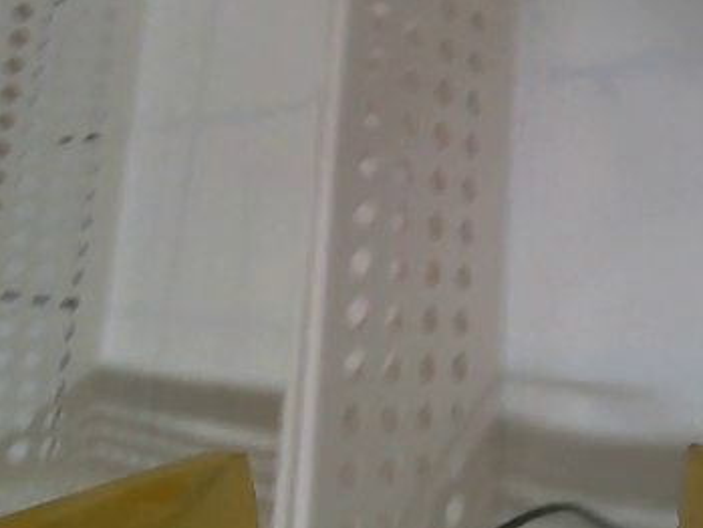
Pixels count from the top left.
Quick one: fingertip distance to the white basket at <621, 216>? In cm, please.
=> 17.3cm
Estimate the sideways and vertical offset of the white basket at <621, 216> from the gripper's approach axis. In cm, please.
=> 5.3cm right, 4.7cm down
